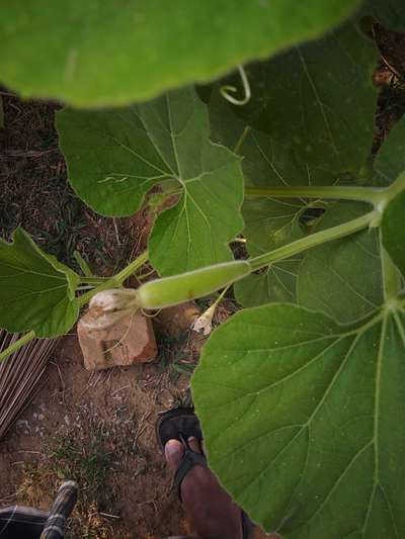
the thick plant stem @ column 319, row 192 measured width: 11 mm
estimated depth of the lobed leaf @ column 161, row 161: 852 mm
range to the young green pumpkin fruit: 697 mm
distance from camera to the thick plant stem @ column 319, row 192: 846 mm
